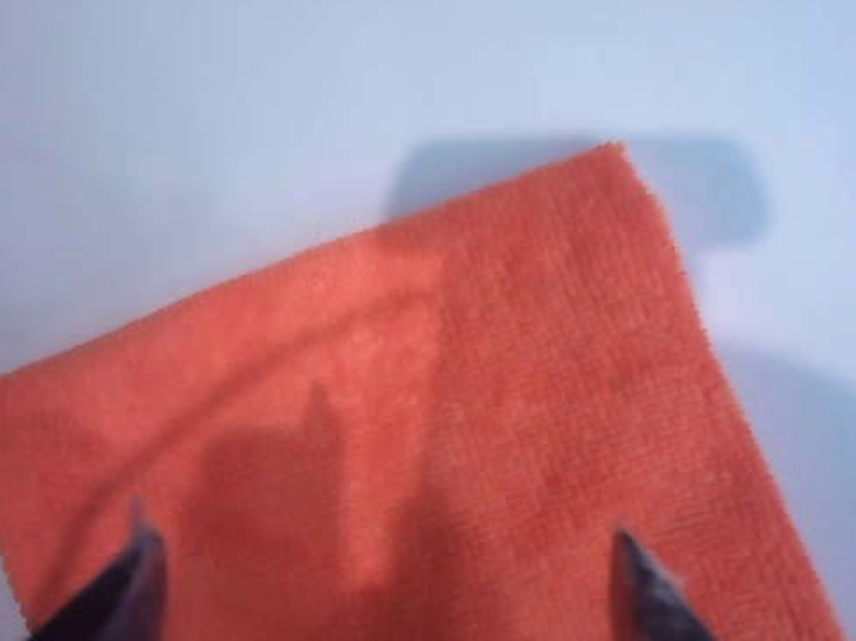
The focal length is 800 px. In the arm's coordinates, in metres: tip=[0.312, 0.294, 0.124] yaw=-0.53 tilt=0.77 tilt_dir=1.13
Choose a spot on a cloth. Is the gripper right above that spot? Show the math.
Cloth: pixel (414, 393)
Where the gripper would land: (450, 484)
Error right in the picture ≈ -0.008 m
Error up in the picture ≈ 0.018 m
Picture right, in the arm's axes = (cos(yaw), sin(yaw)) = (cos(-0.53), sin(-0.53)) = (0.863, -0.506)
Picture up, in the arm's axes = (-sin(yaw), cos(yaw)) = (0.506, 0.863)
Move = error right · picture right + error up · picture up = -0.008 · (0.863, -0.506) + 0.018 · (0.506, 0.863) = (0.002, 0.020) m
Target = tip + move = (0.312, 0.294) + (0.002, 0.020) = (0.314, 0.314) m
Length of the move = √(0.002² + 0.020²) = 0.02010 m
Lined up (within 0.02 m)? 0.02010 ≥ 0.02, so no
